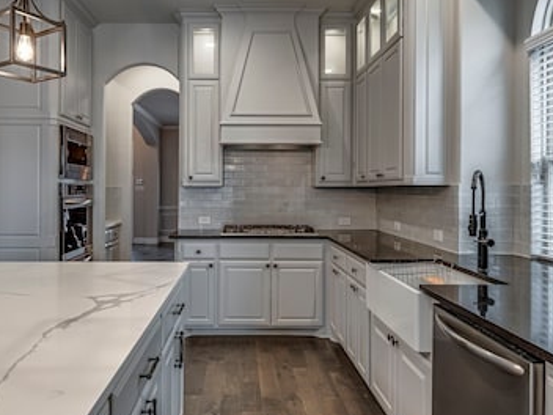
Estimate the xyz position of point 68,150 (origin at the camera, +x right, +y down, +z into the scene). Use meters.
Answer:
(-1.77, -0.49, 4.00)

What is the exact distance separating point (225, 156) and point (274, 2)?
4.88ft

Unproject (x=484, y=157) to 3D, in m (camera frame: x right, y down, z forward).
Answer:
(1.22, -0.29, 2.95)

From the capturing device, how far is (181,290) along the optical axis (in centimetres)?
220

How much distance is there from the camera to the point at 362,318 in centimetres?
326

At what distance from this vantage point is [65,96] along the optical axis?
13.0 feet

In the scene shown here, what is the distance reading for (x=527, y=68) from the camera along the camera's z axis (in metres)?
2.85

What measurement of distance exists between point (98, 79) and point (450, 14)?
331 cm

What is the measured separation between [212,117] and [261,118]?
1.52 ft

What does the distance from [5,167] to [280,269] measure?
2.42 m

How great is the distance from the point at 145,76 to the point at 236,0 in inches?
105

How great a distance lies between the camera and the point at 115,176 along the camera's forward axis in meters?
6.55

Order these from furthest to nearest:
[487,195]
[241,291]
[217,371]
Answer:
[241,291]
[217,371]
[487,195]

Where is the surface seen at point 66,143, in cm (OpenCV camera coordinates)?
(-177, -54, 397)

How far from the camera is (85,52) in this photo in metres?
4.50

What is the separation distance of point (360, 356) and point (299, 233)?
1367mm

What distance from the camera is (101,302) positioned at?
5.30 ft

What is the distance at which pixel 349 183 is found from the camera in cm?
458

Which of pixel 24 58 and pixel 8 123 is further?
pixel 8 123

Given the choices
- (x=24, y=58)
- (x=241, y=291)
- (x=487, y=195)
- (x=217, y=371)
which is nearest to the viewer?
(x=24, y=58)

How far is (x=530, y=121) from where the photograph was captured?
283 cm

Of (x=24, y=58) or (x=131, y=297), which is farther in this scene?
(x=24, y=58)
